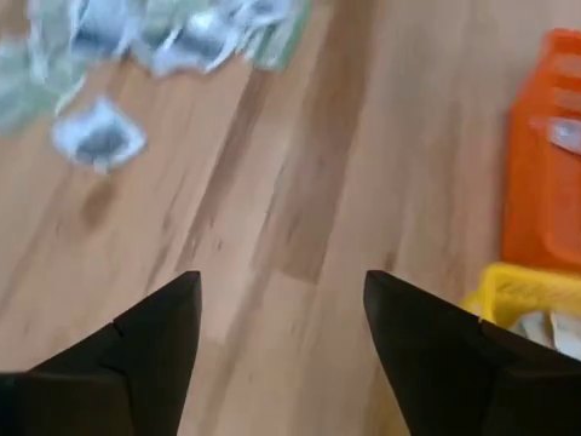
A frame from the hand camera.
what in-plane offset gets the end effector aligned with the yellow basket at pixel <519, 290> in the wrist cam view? Right: 12.7 cm and down: 4.8 cm.
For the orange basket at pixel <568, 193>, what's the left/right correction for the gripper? Right: 20.9 cm.
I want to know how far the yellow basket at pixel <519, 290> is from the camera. 19.9 cm.
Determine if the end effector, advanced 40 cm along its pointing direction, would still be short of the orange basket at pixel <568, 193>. No.
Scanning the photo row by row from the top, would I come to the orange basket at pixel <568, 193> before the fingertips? Yes.
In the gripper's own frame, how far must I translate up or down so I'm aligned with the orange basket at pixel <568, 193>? Down: 2.2 cm.
